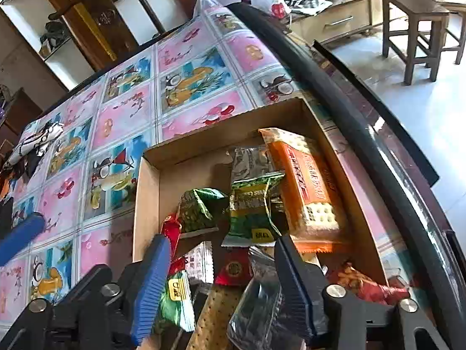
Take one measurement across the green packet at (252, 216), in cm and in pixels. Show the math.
Real size ≈ 5.5 cm
Edge pixels: (251, 246), (254, 178)
Size in pixels = √((254 − 251)² + (246 − 178)²) = 68 px
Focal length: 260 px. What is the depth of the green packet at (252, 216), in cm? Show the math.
Distance = focal length × real size ÷ size in pixels = 260 × 5.5 ÷ 68 = 21.0 cm
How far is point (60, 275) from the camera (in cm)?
30.1
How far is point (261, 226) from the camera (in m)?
0.194
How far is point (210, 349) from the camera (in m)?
0.174
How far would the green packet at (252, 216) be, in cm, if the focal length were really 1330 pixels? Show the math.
Distance = focal length × real size ÷ size in pixels = 1330 × 5.5 ÷ 68 = 107.6 cm
